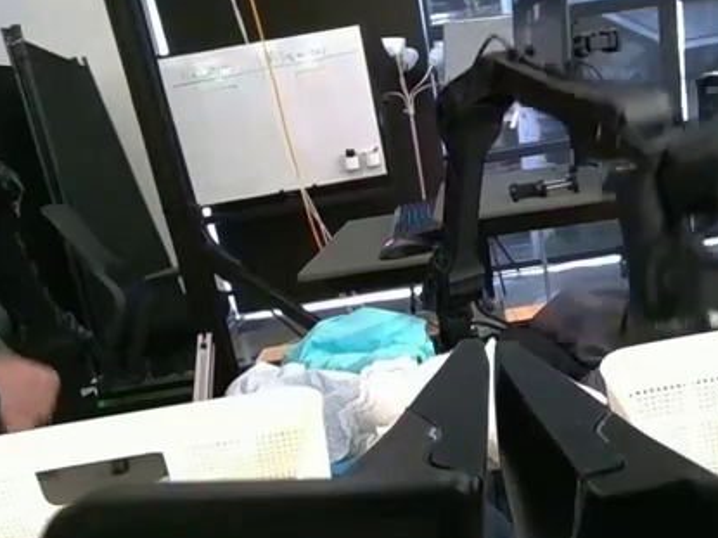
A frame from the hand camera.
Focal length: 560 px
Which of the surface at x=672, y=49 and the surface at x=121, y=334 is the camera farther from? The surface at x=672, y=49
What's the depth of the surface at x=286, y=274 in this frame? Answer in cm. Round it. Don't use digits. Three hundred sixty-nine centimetres
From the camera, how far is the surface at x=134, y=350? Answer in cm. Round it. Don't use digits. Two hundred thirty-two centimetres
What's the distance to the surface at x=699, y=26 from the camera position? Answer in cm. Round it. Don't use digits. Three hundred nineteen centimetres
